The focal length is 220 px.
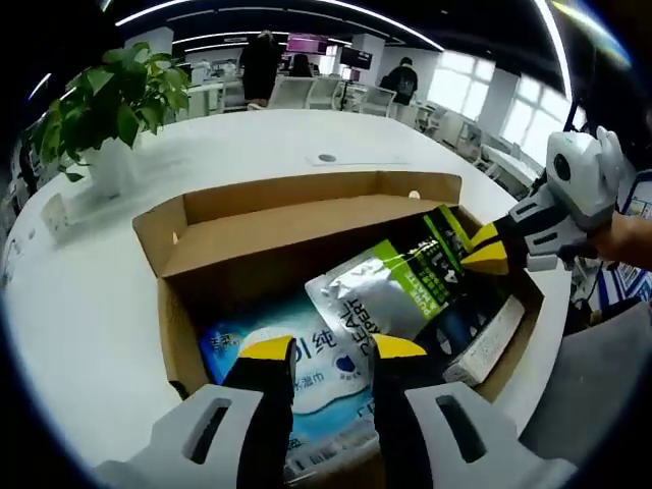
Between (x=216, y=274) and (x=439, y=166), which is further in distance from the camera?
(x=439, y=166)

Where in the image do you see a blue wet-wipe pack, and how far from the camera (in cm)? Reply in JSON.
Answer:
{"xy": [317, 371], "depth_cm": 13.4}

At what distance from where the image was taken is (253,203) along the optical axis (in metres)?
0.26

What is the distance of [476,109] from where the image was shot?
11.147 feet

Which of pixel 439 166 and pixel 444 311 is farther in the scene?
pixel 439 166

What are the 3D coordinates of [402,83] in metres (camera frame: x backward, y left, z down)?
(-2.521, -1.064, -2.439)

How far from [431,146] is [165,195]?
90.3cm

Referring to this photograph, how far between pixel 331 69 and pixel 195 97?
429.1 cm

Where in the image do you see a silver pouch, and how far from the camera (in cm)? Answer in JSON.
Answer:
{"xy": [362, 300], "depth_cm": 15.1}

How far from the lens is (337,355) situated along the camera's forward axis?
0.472 feet

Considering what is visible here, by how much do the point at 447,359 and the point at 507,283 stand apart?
0.364 feet

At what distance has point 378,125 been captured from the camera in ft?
2.69

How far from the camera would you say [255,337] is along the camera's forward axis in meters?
0.14

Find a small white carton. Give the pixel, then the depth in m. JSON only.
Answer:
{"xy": [489, 341], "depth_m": 0.127}

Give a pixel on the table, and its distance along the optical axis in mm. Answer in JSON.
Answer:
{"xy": [306, 139], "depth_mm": 535}

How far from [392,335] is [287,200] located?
0.21 meters

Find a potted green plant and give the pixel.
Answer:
(112, 102)

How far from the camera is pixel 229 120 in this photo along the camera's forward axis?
0.62 m

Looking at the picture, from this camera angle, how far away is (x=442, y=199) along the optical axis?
244mm

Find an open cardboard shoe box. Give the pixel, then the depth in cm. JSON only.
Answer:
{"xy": [179, 336], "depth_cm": 8.9}

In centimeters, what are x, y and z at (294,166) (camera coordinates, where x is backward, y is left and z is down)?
(-40.4, 7.6, -14.9)

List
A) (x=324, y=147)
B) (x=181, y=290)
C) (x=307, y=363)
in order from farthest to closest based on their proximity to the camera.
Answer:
(x=324, y=147), (x=307, y=363), (x=181, y=290)

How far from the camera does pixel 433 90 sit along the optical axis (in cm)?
408.9
